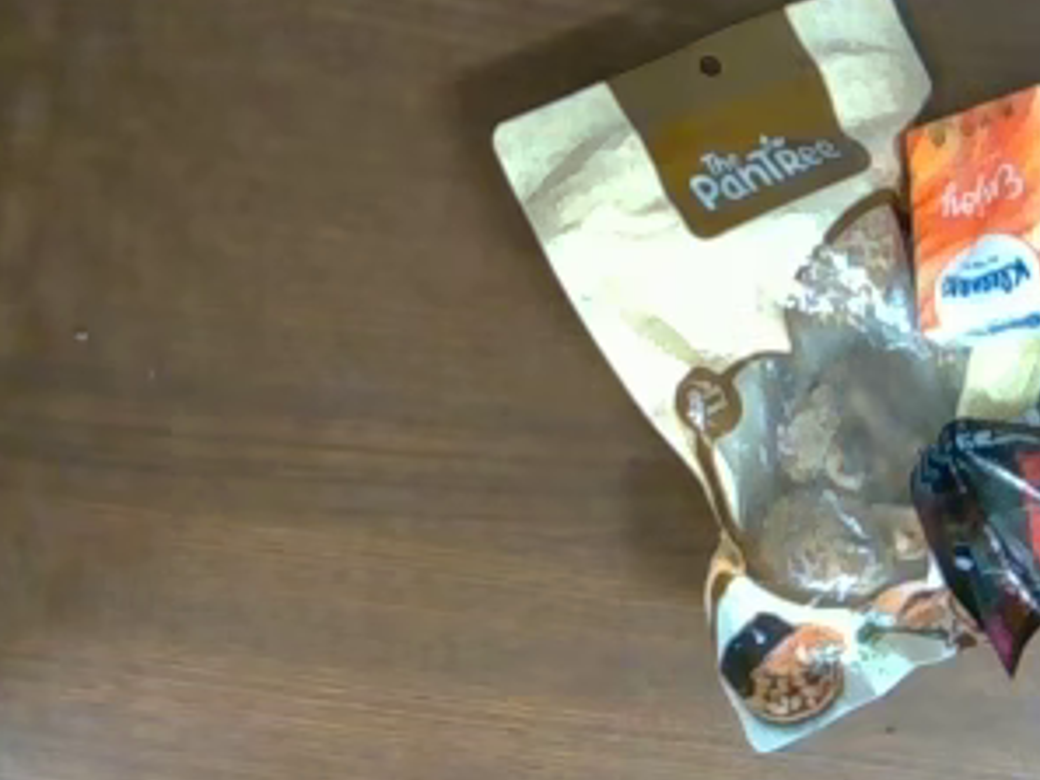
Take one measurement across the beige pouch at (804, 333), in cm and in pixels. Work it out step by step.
True size ≈ 21.5 cm
Edge pixels: (685, 50), (941, 656)
Apparent size = √((941 - 685)² + (656 - 50)²) = 658 px
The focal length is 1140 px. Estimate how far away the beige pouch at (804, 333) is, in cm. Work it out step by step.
Depth = focal length · true size / apparent size = 1140 · 21.5 / 658 = 37.2 cm
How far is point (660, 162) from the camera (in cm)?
36.8
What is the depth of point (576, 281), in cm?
36.3
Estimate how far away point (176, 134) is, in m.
0.40
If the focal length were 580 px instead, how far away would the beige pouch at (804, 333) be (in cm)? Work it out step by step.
Depth = focal length · true size / apparent size = 580 · 21.5 / 658 = 19.0 cm
